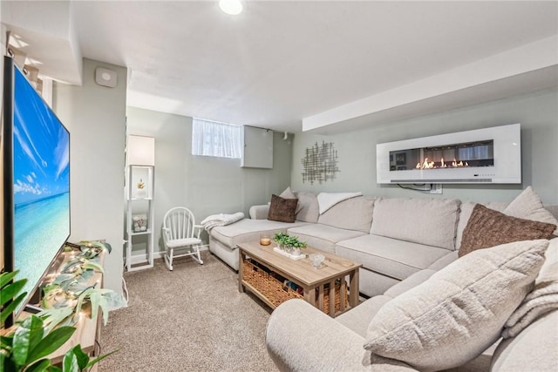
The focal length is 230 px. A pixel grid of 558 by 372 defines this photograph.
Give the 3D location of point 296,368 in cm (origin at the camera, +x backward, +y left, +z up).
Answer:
(-76, -6, -61)

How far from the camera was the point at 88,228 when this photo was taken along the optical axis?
1.97m

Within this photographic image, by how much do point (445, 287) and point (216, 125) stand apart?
391cm

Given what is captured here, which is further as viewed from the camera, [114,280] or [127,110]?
[127,110]

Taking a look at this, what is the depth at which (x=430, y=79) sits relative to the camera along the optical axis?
222cm

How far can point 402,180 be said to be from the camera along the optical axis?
2912 mm

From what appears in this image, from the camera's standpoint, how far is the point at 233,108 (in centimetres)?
322

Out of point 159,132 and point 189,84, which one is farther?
point 159,132

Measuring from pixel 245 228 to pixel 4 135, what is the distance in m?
2.63

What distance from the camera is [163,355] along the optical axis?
60.1 inches

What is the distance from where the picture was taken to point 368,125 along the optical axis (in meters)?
3.37

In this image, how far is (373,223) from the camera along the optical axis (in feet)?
9.59

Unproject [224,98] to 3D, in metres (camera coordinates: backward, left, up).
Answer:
(-2.86, 0.69, 1.10)

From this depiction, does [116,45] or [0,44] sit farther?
[116,45]

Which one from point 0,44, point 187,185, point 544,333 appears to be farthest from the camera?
point 187,185

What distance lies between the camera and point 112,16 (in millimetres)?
1470

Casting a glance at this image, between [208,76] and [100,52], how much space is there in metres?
0.86

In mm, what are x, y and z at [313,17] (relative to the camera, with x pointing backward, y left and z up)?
(-1467, -222, 1085)

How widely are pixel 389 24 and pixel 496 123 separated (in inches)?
68.3

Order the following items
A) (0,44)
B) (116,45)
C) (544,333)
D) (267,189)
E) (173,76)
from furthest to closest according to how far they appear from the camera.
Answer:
(267,189), (173,76), (116,45), (0,44), (544,333)

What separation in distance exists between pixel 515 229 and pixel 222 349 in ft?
6.89

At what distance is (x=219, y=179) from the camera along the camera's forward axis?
399 cm

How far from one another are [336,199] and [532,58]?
2.36 meters
